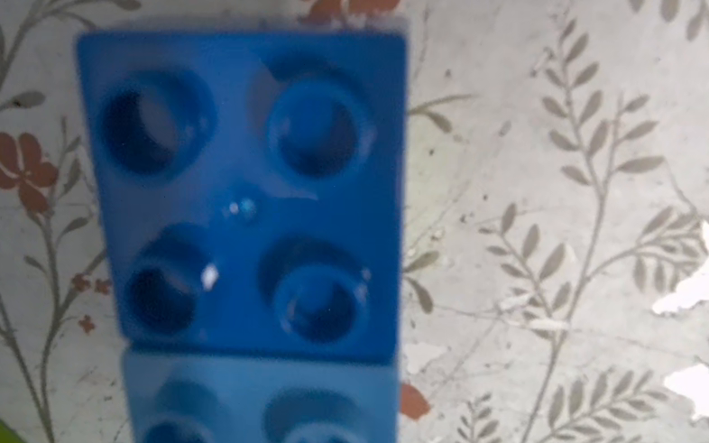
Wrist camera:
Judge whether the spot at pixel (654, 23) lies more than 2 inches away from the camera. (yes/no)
Yes
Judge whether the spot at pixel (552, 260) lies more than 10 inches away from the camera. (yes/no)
No
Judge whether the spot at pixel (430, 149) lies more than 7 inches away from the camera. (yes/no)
No
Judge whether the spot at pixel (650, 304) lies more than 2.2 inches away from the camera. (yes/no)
Yes
